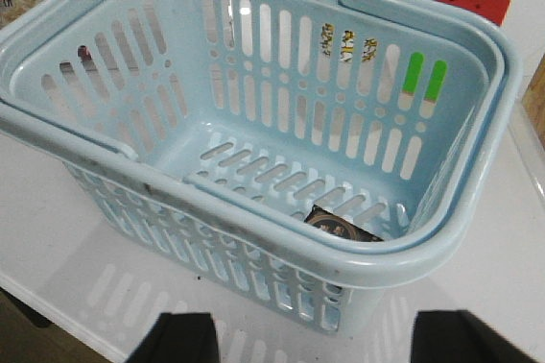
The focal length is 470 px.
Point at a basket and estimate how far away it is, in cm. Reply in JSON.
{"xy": [207, 119], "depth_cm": 51.5}
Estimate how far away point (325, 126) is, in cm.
44.7
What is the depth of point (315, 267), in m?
0.23
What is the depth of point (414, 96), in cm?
37.9
